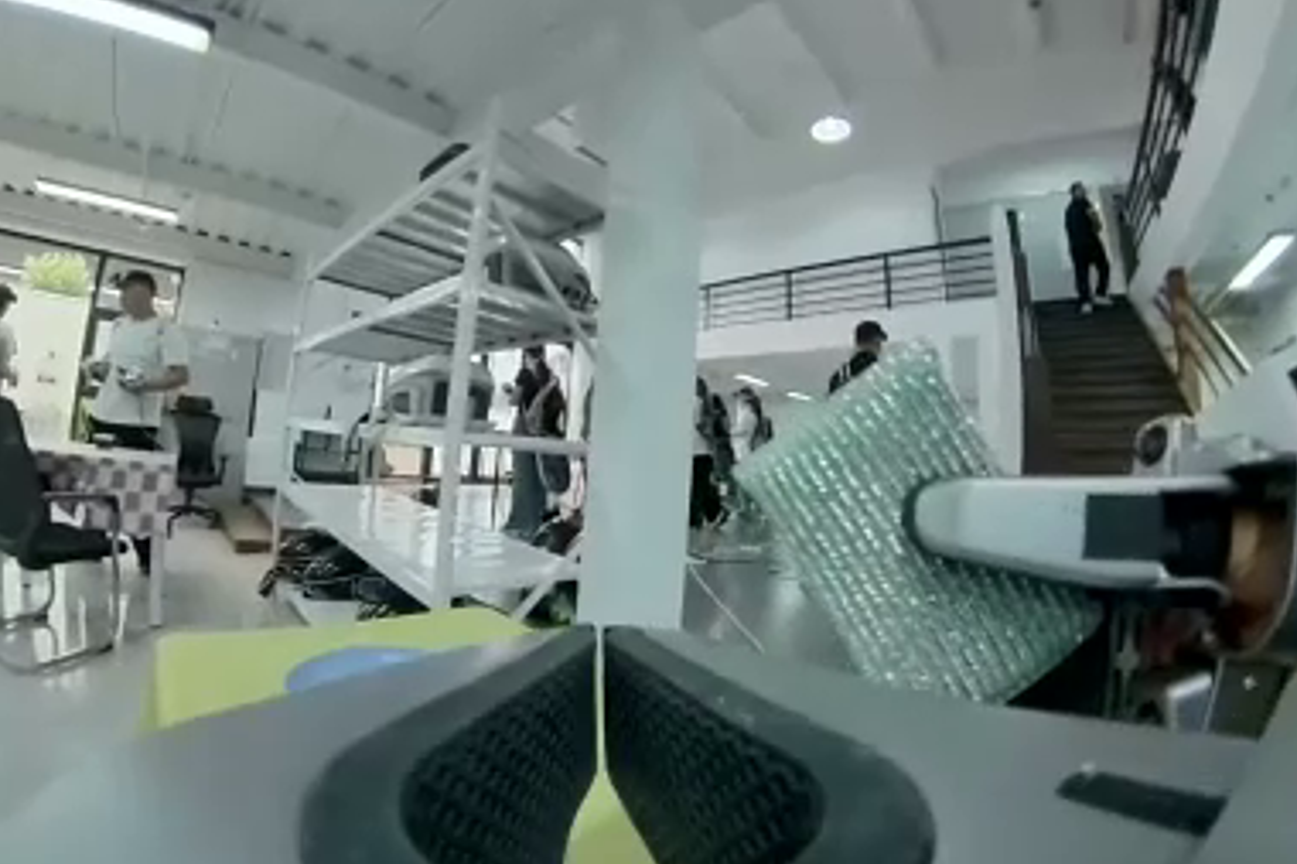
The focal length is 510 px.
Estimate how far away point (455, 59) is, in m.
2.468
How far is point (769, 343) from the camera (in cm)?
757.9
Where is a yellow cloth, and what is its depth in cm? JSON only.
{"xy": [254, 671], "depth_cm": 60.7}
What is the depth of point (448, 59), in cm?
245.9
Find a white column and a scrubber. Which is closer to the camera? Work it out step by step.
White column: pixel (646, 370), depth ≈ 155.8 cm
Scrubber: pixel (858, 520), depth ≈ 15.7 cm
Depths: 15.7 < 155.8
Answer: scrubber
